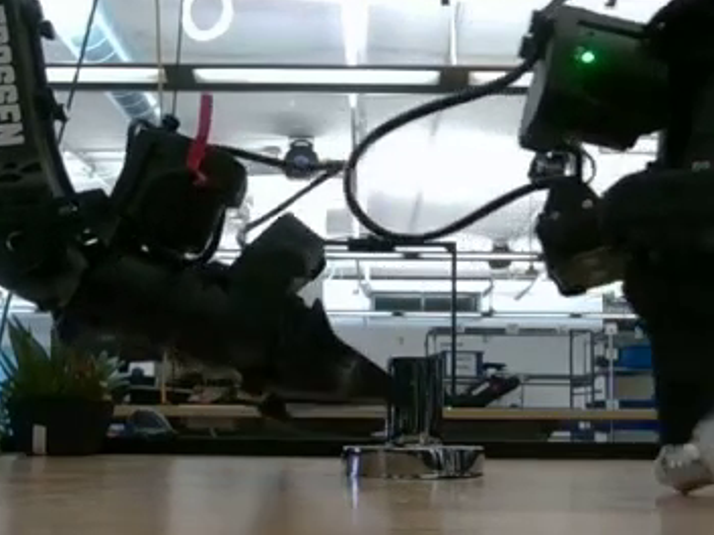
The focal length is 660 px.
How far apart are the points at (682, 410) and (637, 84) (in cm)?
16.8
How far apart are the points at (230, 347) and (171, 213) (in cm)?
9.3
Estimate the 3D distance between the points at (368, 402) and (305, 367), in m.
0.047
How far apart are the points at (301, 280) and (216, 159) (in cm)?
9.5
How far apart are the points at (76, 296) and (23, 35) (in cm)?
17.1
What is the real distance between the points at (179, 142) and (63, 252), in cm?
9.8
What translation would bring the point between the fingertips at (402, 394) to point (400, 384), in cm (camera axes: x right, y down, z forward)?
-0.1, -0.7, -0.5
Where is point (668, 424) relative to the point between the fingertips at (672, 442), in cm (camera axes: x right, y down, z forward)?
-0.5, -1.0, -0.7
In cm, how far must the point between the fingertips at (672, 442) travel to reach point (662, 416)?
1.7
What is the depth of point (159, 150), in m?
0.417
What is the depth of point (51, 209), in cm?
38.6
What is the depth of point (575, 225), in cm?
34.5
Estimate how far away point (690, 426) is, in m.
0.318
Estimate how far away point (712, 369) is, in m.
0.313
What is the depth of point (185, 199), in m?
0.412
